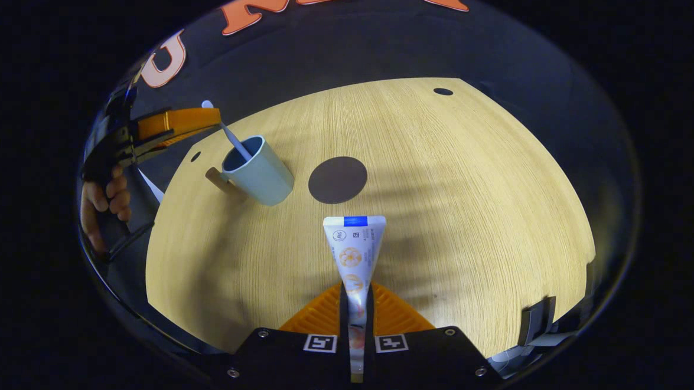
In camera coordinates, the surface at (x=426, y=257) has a depth of 0.186 m.
The camera's distance to the surface at (x=268, y=301) comes out to 0.192 m.
Of the surface at (x=279, y=240) and the surface at (x=408, y=276), the one sitting further away is the surface at (x=279, y=240).
